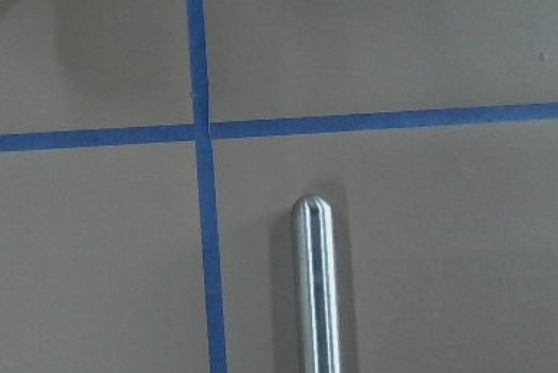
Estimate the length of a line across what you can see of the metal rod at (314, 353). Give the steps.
True size ≈ 2.2 cm
Endpoints: (301, 355), (340, 352)
Apparent size = sqrt((340 - 301)^2 + (355 - 352)^2) = 39 px
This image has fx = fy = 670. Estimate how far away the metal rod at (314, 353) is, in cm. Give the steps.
Depth = focal length * true size / apparent size = 670 * 2.2 / 39 = 37.8 cm
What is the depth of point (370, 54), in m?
0.393
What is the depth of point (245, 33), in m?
0.389
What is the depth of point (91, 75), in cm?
38.4
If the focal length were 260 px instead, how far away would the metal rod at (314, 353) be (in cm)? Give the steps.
Depth = focal length * true size / apparent size = 260 * 2.2 / 39 = 14.7 cm
